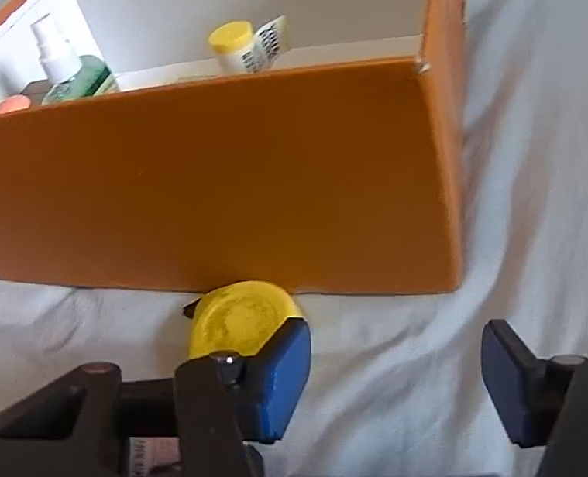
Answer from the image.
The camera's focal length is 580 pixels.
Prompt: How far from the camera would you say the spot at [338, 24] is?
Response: ~29.4 centimeters.

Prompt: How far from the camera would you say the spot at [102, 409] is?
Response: ~8.0 centimeters.

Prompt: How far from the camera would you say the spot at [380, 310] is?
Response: ~22.4 centimeters.

